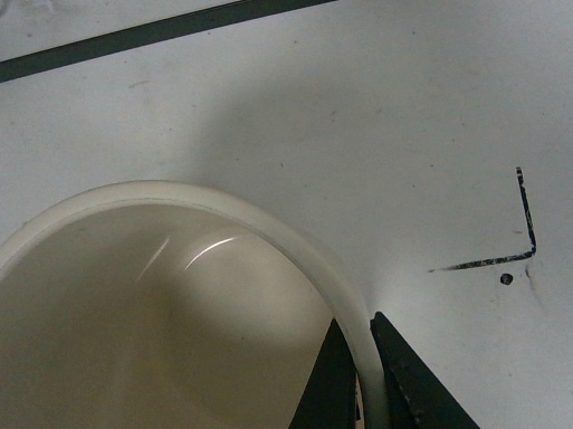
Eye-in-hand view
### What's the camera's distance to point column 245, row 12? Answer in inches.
7.7

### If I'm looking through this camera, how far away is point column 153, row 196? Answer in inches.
3.3

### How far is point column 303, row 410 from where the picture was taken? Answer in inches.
2.7

